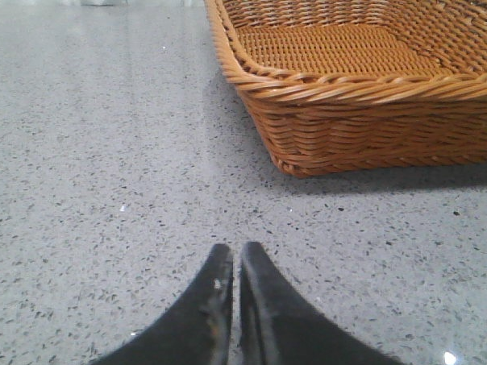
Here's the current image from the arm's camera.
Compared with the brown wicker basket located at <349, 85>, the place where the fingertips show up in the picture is lower.
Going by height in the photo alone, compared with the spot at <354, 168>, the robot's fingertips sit lower.
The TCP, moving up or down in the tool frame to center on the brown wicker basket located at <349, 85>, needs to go 4.9 cm up.
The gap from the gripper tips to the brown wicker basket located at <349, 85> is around 10.1 cm.
